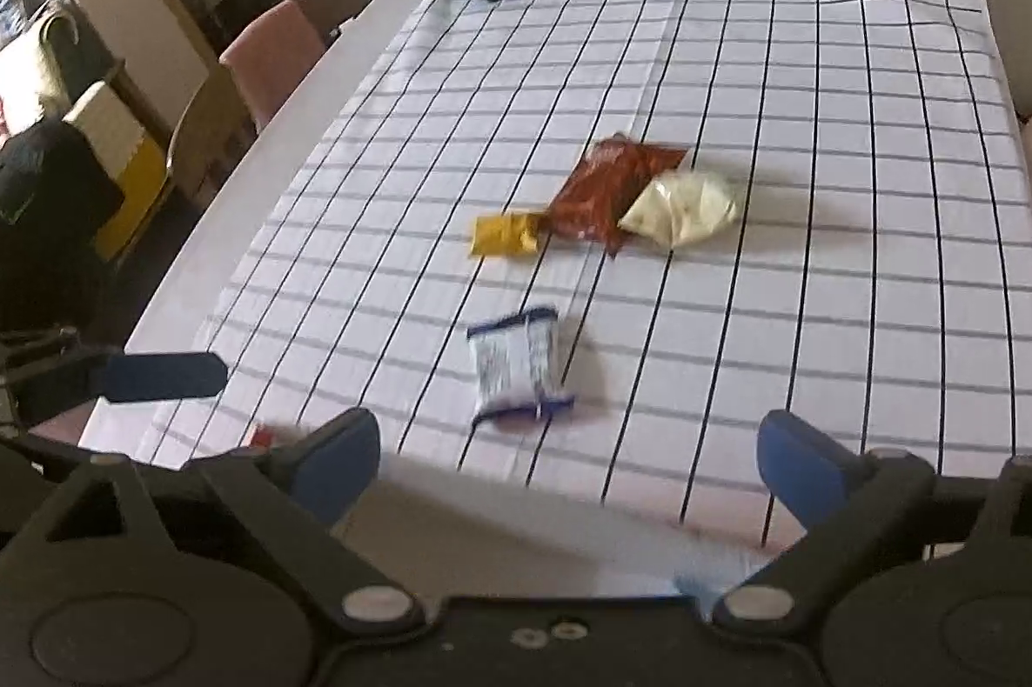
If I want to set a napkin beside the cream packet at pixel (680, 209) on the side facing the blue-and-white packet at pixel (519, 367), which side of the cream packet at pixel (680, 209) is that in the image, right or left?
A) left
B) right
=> A
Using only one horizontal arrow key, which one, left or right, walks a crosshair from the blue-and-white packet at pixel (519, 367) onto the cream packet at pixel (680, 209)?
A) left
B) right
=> B
